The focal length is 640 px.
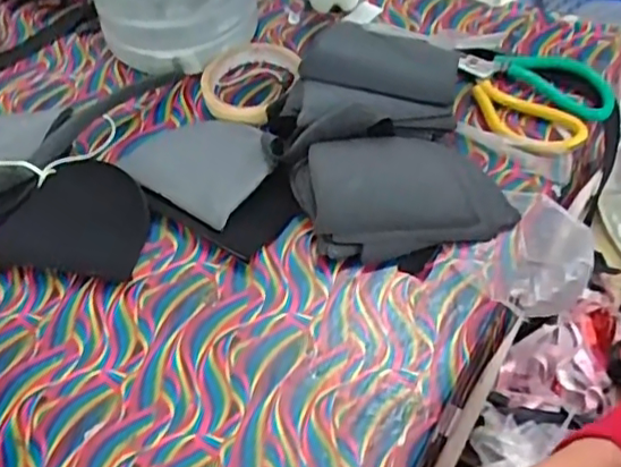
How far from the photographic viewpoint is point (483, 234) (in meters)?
0.474

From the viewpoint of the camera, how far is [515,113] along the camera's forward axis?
1.833 ft

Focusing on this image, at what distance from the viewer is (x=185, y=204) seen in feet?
1.616

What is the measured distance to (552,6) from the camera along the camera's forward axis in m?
1.368

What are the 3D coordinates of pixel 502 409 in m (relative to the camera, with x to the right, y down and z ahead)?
(0.317, 0.291, 1.058)

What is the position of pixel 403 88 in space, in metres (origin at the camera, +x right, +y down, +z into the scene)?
(0.077, -0.119, 0.529)

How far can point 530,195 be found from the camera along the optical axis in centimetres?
49.4

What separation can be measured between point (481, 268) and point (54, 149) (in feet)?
1.174

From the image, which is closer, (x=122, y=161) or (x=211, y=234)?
(x=211, y=234)

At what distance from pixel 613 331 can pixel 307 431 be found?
0.912m

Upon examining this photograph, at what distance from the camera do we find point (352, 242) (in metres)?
0.463

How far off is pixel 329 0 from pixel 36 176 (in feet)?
1.087

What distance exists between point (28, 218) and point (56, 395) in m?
0.156

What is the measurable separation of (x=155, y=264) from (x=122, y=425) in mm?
122

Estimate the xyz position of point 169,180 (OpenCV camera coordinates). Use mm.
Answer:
(-113, -42, 515)

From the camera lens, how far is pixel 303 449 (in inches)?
15.33

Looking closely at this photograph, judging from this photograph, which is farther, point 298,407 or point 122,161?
point 122,161

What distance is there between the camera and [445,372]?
41.5 cm

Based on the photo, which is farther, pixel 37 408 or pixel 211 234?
pixel 211 234

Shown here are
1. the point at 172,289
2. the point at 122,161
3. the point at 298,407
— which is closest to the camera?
the point at 298,407

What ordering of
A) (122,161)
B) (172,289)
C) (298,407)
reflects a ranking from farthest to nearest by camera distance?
(122,161)
(172,289)
(298,407)

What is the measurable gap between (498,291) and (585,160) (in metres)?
0.250

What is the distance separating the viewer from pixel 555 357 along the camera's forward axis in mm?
1082
